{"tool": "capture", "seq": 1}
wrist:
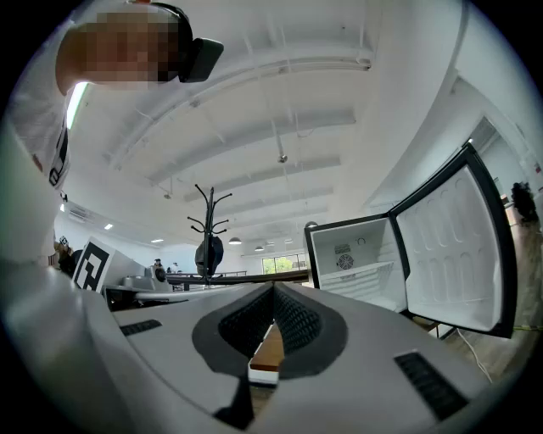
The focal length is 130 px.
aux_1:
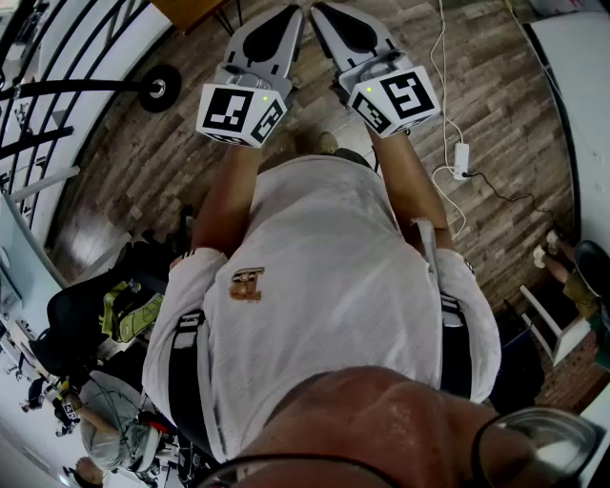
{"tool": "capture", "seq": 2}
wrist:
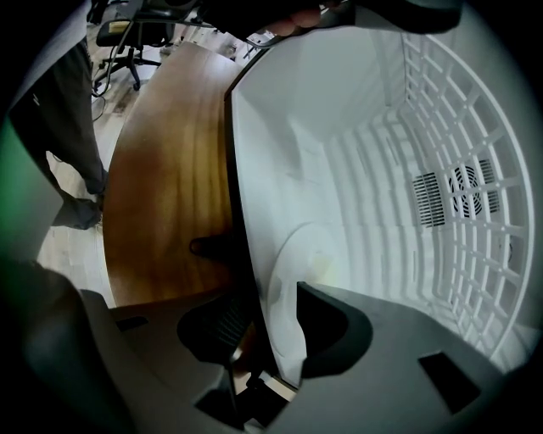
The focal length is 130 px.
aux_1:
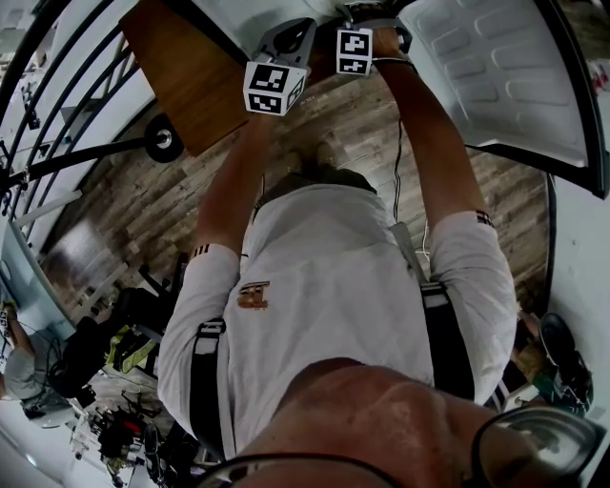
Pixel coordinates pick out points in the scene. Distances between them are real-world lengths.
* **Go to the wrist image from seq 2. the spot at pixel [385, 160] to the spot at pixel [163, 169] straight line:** 33.9 cm
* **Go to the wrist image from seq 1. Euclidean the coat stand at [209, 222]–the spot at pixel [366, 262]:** 137.7 cm
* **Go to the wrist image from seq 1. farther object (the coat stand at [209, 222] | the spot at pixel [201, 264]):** the coat stand at [209, 222]
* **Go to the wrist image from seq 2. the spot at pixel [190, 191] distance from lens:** 12.3 cm
